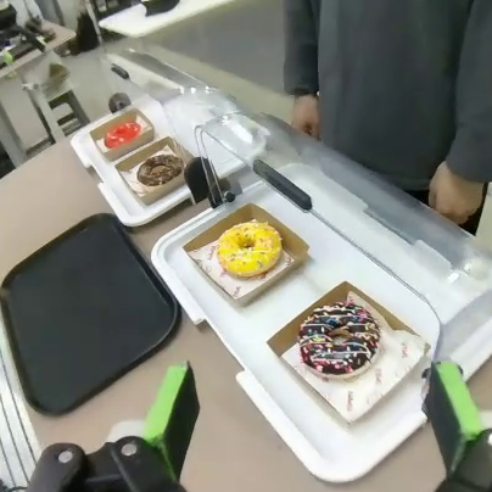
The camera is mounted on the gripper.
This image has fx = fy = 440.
**Question:** The yellow donut at (250, 246) — how wide is it in reality in cm?
**Answer:** 8.9

